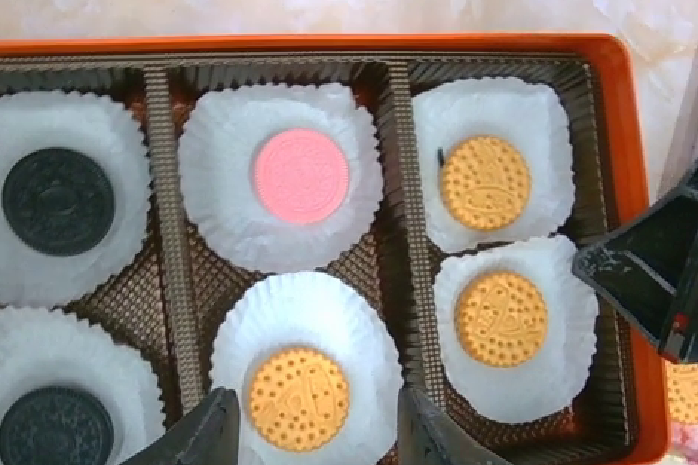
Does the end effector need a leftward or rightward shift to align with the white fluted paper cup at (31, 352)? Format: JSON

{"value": "left"}

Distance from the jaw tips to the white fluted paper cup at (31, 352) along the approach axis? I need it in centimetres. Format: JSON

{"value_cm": 8.2}

